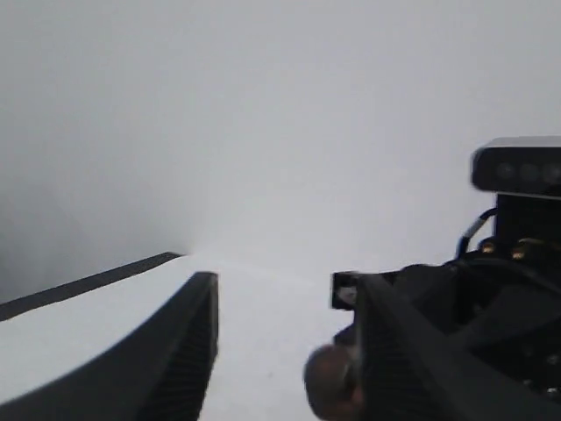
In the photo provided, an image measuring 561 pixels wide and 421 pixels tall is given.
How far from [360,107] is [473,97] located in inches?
6.23

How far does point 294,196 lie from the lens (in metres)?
0.735

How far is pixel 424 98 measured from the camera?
633 millimetres

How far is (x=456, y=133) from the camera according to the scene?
0.625 meters

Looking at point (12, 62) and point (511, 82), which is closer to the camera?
point (511, 82)

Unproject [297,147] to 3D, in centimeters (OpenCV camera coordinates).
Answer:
(2.7, -7.3, 72.0)

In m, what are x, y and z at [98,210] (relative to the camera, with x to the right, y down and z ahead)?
(-0.383, 0.040, 0.914)

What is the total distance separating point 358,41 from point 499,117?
0.228 metres

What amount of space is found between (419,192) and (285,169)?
0.220 m

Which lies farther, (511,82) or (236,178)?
(236,178)

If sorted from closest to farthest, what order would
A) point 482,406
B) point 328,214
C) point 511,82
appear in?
1. point 482,406
2. point 511,82
3. point 328,214

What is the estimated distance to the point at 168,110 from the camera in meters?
0.814

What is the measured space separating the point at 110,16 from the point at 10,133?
381mm

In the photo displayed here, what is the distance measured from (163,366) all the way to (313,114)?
2.133ft

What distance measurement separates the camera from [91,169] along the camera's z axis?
0.906 m

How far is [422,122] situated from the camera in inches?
25.21

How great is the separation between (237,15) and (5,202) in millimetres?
732

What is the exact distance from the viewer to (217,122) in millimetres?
775

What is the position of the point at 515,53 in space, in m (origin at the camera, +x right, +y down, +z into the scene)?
(0.310, -0.183, 0.578)

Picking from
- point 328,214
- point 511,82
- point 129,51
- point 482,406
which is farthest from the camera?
point 129,51

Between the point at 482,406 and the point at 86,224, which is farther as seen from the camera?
the point at 86,224

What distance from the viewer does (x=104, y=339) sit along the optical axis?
50.6 centimetres

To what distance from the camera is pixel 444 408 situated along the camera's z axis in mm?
63
